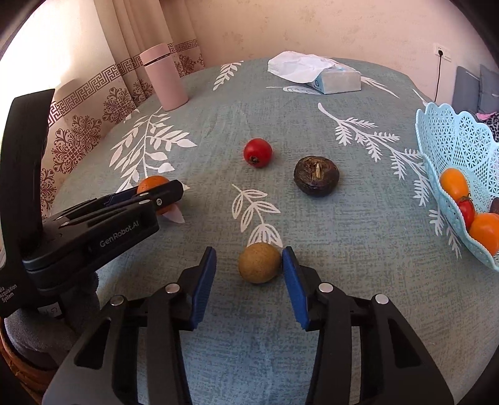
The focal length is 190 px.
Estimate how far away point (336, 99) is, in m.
0.251
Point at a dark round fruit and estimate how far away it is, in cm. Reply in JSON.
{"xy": [316, 174], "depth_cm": 14.3}
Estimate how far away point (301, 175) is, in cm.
15.1
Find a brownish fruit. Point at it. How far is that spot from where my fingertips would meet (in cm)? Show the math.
Where the fingertips would meet: pixel (248, 257), depth ~ 12.9 cm
Brownish fruit: pixel (260, 259), depth ~ 11.4 cm
Forward = object depth - fingertip depth = 11.4 - 12.9 = -1.5 cm
Right of the fingertips ~ 0.7 cm
Down from the fingertips ~ -0.3 cm
Straight-line distance = sqrt(forward**2 + right**2 + down**2) = sqrt((-1.5)**2 + 0.7**2 + (-0.3)**2) = 1.7 cm
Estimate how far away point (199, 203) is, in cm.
17.8
